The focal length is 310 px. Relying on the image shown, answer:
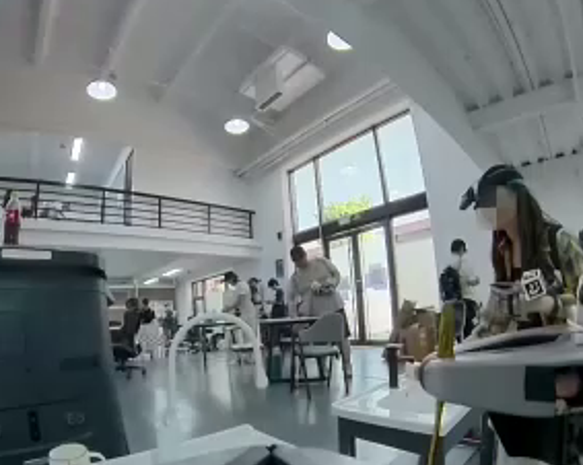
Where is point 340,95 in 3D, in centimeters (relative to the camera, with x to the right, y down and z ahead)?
(87.9, -243.2, 547.5)

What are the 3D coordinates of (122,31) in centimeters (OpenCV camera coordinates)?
(-250.6, -325.7, 421.7)

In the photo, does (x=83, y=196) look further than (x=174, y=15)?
Yes

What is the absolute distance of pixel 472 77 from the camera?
91.71 inches

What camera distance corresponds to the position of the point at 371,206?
566.8 cm

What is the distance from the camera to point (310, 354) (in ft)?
9.007

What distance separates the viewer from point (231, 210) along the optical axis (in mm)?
6906

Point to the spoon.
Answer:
(437, 437)

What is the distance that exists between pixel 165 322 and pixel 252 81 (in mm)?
4803

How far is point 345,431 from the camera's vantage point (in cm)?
93.5

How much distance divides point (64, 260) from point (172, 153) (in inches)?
242.55

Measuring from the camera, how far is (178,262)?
6.080 meters

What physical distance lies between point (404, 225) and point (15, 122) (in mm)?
6882

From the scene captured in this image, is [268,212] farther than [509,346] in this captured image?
Yes

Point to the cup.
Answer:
(77, 461)

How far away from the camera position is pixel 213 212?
6.646 meters

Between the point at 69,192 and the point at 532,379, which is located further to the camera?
the point at 69,192

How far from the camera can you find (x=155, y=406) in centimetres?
255.3

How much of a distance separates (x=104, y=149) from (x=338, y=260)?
5077 millimetres
